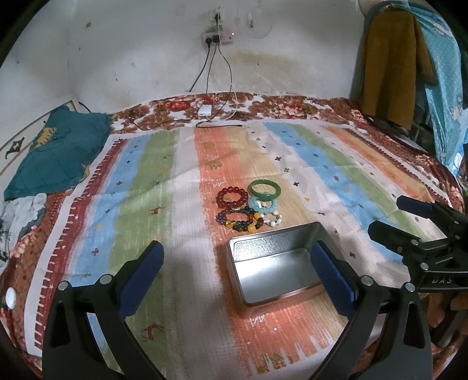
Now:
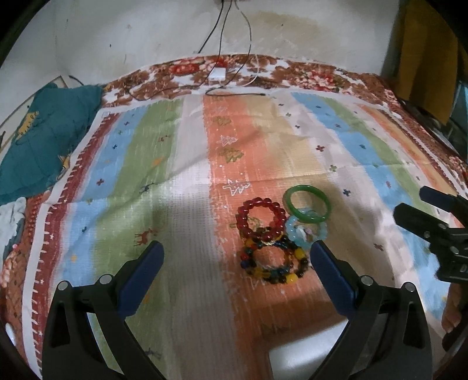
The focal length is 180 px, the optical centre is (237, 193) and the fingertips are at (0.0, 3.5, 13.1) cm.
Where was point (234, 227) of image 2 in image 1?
[215, 203]
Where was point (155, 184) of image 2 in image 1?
[164, 181]
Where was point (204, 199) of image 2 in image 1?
[196, 189]
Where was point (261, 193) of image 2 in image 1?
[232, 185]
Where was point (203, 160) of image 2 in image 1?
[195, 168]
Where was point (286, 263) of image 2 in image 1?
[248, 220]
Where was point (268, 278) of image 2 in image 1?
[235, 227]
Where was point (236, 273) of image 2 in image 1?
[215, 225]
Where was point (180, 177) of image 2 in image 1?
[180, 177]
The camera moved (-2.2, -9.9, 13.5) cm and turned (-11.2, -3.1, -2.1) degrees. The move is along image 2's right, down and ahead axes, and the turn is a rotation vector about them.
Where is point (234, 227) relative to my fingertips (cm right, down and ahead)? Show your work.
Same point in image 1: (215, 203)
Lens distortion: small
Corrected for the turn = (215, 203) rotated by (11.2, 3.1, 2.1) degrees = (225, 167)
Disparity in y = 167 − 227 = -60 px
Pixels from centre = 167 − 193 = -26 px
Depth = (focal length × move down − pixels from centre × move ahead) ÷ disparity = (180 × (-9.9) − (-26) × 13.5) ÷ (-60) = (-1782 − (-351)) ÷ (-60) = -1431 ÷ (-60) = 23.9 cm
Right of the camera = (x − centre x) × depth ÷ focal length = (234 − 237) × 23.9 ÷ 180 = -0.4 cm
Down from the camera = (y − centre y) × depth ÷ focal length = (227 − 193) × 23.9 ÷ 180 = 4.5 cm
Offset = (right, down, depth) − fingertips = (-0.4, 4.5, 23.9) − (0.0, 3.5, 13.1) = (-0.4, 1.0, 10.8) cm
Between the fingers? no
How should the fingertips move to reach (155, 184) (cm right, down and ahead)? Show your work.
Same point in image 1: (164, 181)
Lens distortion: small
Corrected for the turn = (164, 181) rotated by (11.2, 3.1, 2.1) degrees = (174, 143)
Disparity in y = 143 − 184 = -41 px
Pixels from centre = 143 − 193 = -50 px
Depth = (focal length × move down − pixels from centre × move ahead) ÷ disparity = (180 × (-9.9) − (-50) × 13.5) ÷ (-41) = (-1782 − (-675)) ÷ (-41) = -1107 ÷ (-41) = 27.0 cm
Right of the camera ≈ -13.2 cm
Down from the camera ≈ -1.4 cm
Offset = (right, down, depth) − fingertips = (-13.2, -1.4, 27.0) − (0.0, 3.5, 13.1) = (-13.2, -4.9, 13.9) cm
Between the fingers? no
